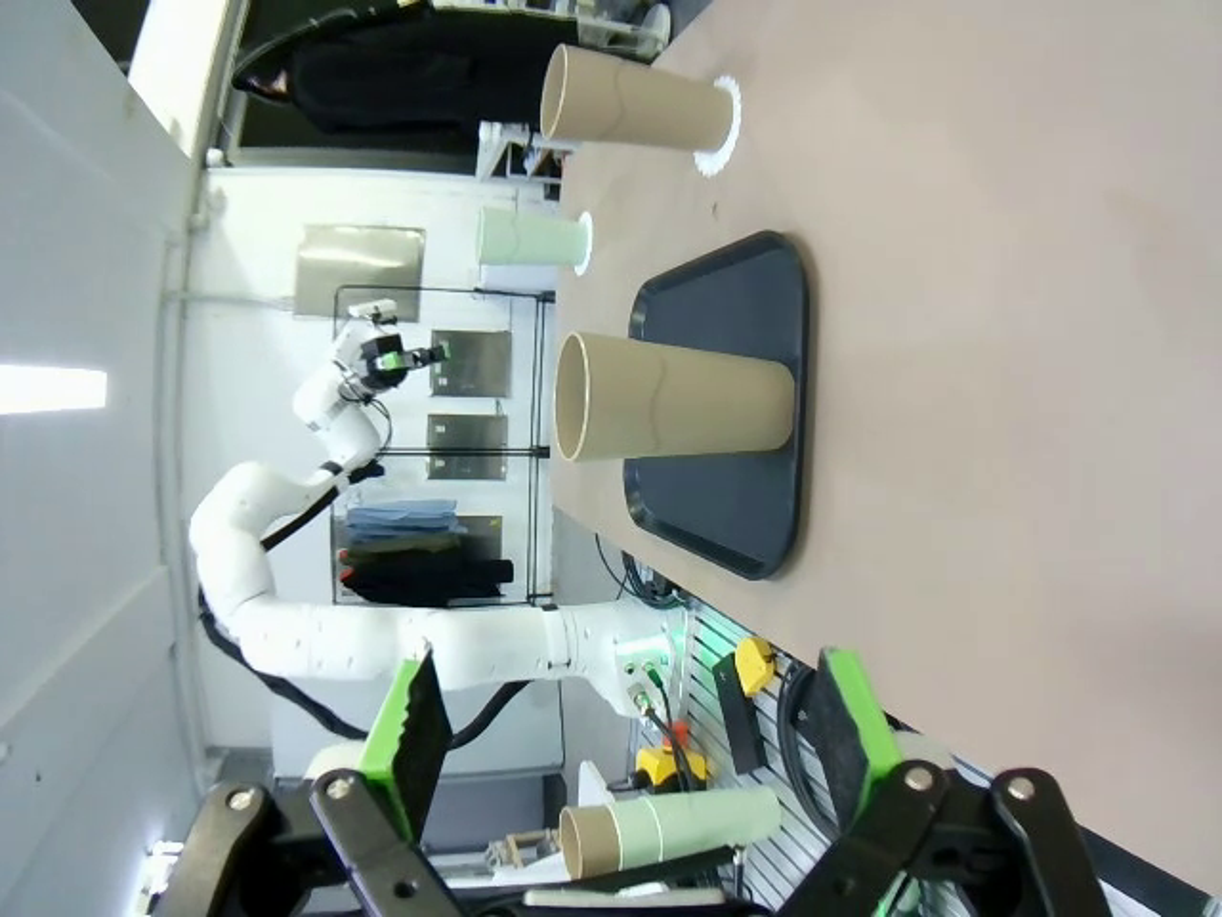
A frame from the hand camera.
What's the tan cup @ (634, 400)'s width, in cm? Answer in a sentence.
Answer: The tan cup @ (634, 400) is roughly 7.2cm across.
